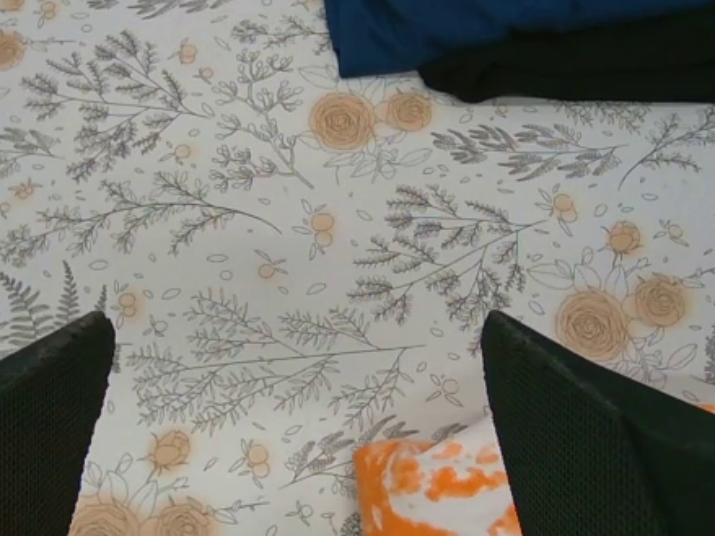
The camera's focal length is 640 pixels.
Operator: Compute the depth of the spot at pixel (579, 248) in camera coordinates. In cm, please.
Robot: It's 37.0cm away.
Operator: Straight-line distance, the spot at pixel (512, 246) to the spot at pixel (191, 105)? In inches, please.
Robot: They're about 8.1in apart.
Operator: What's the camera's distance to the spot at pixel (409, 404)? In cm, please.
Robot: About 34.0cm.
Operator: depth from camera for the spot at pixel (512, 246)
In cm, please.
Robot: 36.7cm, roughly.
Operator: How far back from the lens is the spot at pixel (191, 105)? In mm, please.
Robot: 378mm.
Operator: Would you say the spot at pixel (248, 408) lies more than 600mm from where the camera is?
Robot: No.
